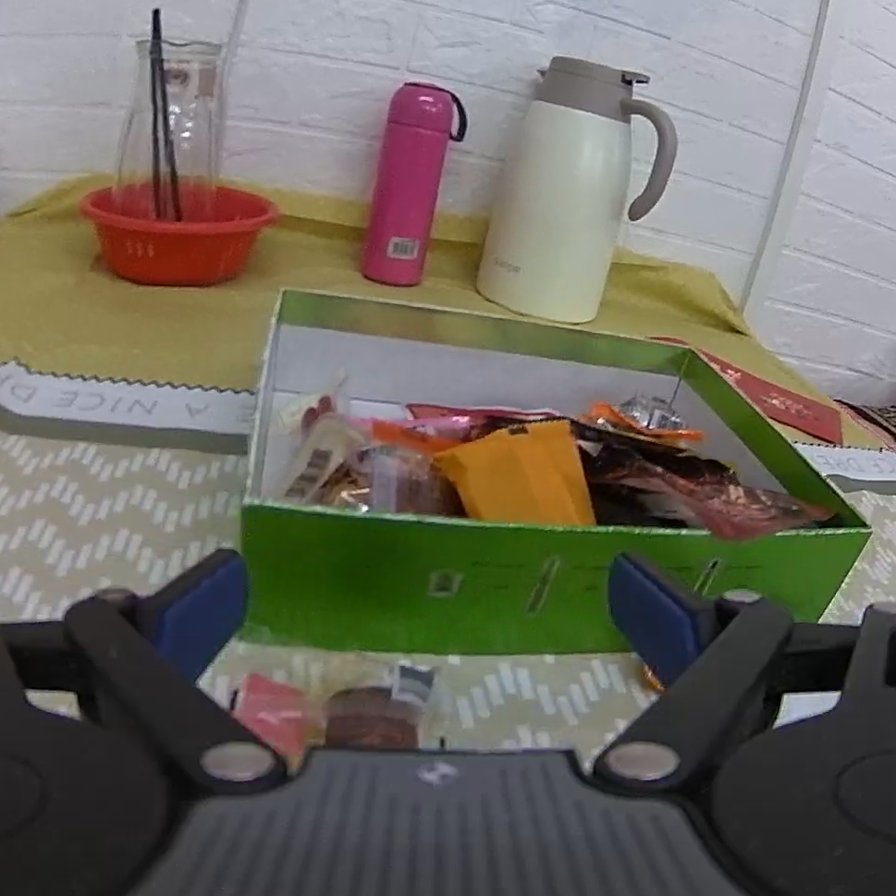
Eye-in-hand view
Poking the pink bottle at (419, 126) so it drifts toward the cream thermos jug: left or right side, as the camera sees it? left
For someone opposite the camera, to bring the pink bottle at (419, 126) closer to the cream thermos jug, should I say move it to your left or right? left
